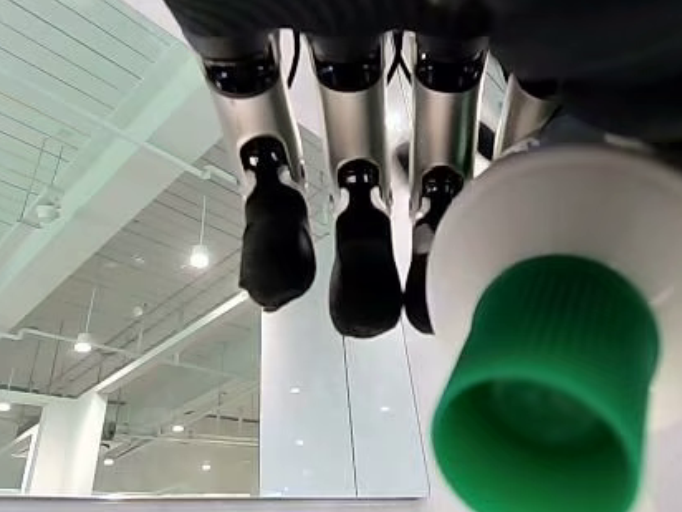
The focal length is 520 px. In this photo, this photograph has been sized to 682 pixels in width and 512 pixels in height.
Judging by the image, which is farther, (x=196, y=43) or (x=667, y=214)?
(x=196, y=43)

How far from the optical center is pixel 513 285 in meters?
0.088

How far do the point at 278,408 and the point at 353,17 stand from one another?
1.985ft

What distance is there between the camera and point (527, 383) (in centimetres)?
7.2

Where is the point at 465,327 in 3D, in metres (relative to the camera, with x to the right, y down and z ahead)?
(0.026, 0.015, 0.105)

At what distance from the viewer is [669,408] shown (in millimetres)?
94

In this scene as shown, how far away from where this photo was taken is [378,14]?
7.6 cm

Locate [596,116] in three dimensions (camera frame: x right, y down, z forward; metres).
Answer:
(0.038, -0.021, 0.072)

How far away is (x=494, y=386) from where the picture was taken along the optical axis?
0.075m

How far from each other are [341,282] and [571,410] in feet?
0.206

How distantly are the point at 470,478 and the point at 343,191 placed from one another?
0.278 feet

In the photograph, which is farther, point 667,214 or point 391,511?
point 391,511

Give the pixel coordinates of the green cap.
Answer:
[545, 396]

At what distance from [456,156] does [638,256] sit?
5.5 cm

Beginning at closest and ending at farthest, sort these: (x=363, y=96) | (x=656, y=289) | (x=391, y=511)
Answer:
1. (x=656, y=289)
2. (x=363, y=96)
3. (x=391, y=511)

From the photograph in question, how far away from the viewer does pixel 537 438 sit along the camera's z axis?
2.97 inches

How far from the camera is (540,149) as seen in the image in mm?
87

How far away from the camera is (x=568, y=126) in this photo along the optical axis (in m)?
0.085
